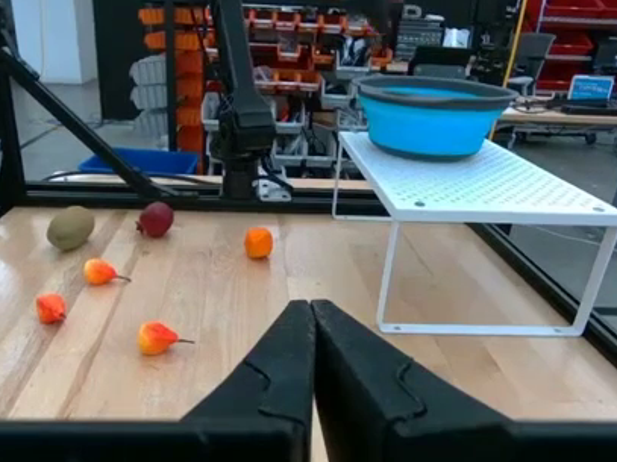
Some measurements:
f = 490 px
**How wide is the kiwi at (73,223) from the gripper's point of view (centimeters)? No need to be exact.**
about 7 centimeters

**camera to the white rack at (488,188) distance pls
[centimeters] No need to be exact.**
about 50 centimeters

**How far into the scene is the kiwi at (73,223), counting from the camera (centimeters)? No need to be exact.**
about 64 centimeters

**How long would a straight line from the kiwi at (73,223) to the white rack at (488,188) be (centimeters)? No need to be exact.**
about 50 centimeters

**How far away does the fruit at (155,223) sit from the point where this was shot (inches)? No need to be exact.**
about 27 inches

